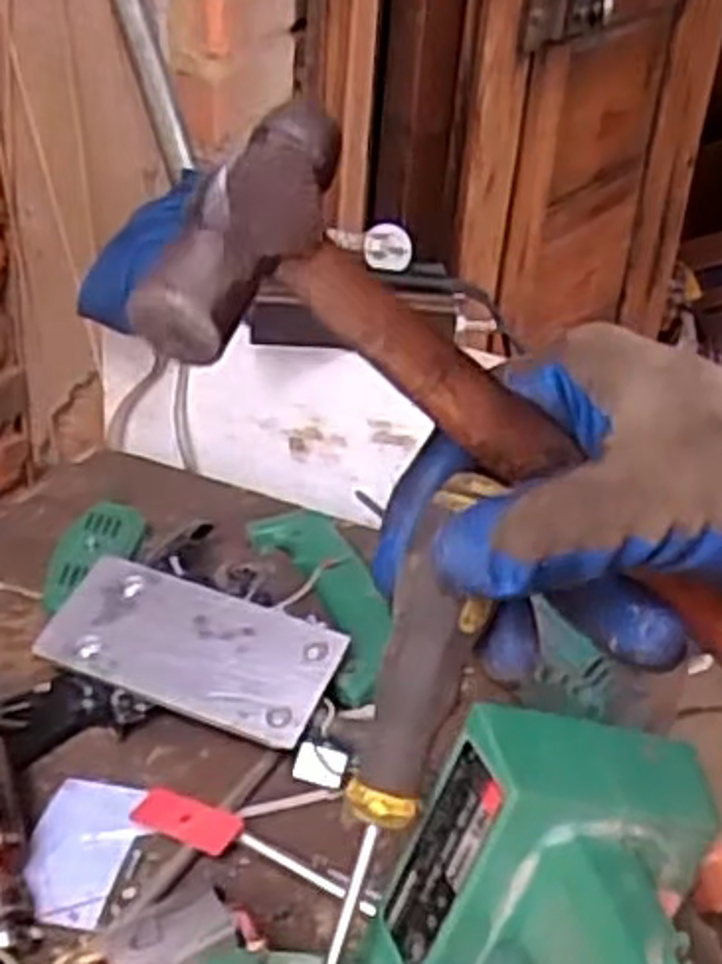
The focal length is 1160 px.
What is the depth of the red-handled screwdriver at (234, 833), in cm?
58.6
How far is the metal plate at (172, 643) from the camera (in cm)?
67.1
